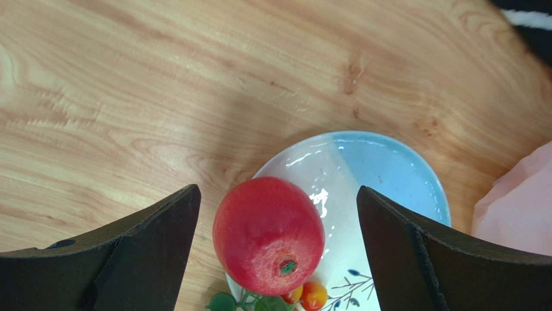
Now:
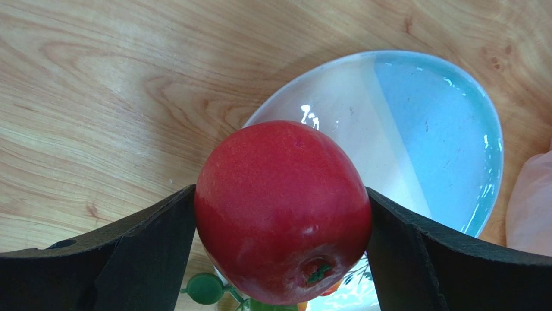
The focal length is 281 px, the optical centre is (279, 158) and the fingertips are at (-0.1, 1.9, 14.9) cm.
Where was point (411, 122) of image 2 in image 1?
[367, 176]
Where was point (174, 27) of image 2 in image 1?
[205, 126]
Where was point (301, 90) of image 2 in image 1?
[286, 159]
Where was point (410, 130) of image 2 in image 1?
[367, 182]
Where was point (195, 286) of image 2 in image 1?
[215, 302]
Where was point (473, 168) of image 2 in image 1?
[426, 209]
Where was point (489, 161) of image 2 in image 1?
[436, 202]
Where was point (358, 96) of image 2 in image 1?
[325, 161]
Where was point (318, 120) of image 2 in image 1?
[299, 177]
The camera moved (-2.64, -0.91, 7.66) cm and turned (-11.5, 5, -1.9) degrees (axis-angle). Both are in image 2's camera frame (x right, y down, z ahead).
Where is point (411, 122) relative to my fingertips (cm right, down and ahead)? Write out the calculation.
Match in image 1: (367, 176)
Lens distortion: small
Without the rotation = (367, 176) rotated by (11.5, -5, 1.9) degrees = (341, 122)
Parallax in x = 341 − 411 = -70 px
Pixels from centre = 341 − 279 = 62 px
Depth = (focal length × move right − pixels from centre × move ahead) / parallax = (281 × (-2.64) − 62 × 7.66) / (-70) = (-741.84 − 474.92) / (-70) = -1216.76 / (-70) = 17.4 cm
Right of the camera = (x − centre x) × depth / focal length = (411 − 279) × 17.4 / 281 = 8.2 cm
Down from the camera = (y − centre y) × depth / focal length = (122 − 158) × 17.4 / 281 = -2.2 cm
Offset = (right, down, depth) − fingertips = (8.2, -2.2, 17.4) − (-0.1, 1.9, 14.9) = (8.3, -4.1, 2.5) cm
Between the fingers? no
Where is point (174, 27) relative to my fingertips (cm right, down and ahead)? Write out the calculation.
Match in image 1: (205, 126)
Lens distortion: small
Without the rotation = (205, 126) rotated by (11.5, -5, 1.9) degrees = (176, 62)
Parallax in y = 62 − 27 = 35 px
Pixels from centre = 62 − 158 = -96 px
Depth = (focal length × move down − pixels from centre × move ahead) / parallax = (281 × (-0.91) − (-96) × 7.66) / 35 = (-255.71 − (-735.36)) / 35 = 479.65 / 35 = 13.7 cm
Right of the camera = (x − centre x) × depth / focal length = (174 − 279) × 13.7 / 281 = -5.1 cm
Down from the camera = (y − centre y) × depth / focal length = (27 − 158) × 13.7 / 281 = -6.4 cm
Offset = (right, down, depth) − fingertips = (-5.1, -6.4, 13.7) − (-0.1, 1.9, 14.9) = (-5.0, -8.3, -1.2) cm
Between the fingers? no
